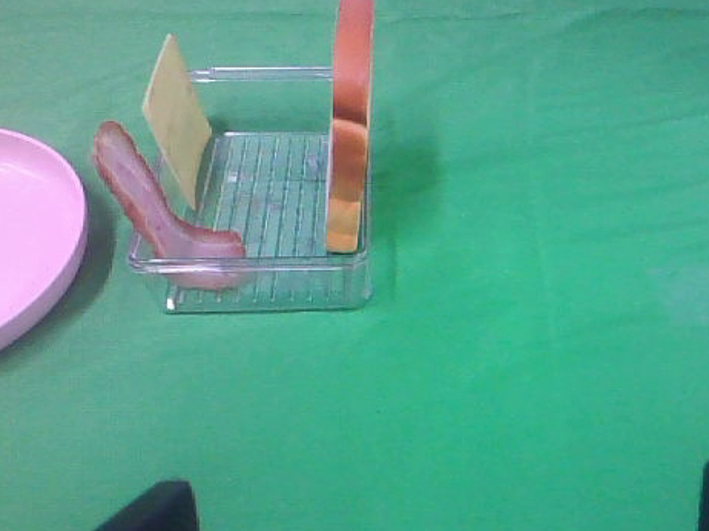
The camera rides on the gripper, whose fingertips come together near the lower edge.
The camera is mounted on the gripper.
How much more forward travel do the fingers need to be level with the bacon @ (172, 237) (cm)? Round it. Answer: 34 centimetres.
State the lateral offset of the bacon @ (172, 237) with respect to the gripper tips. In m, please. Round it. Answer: 0.15 metres to the left.
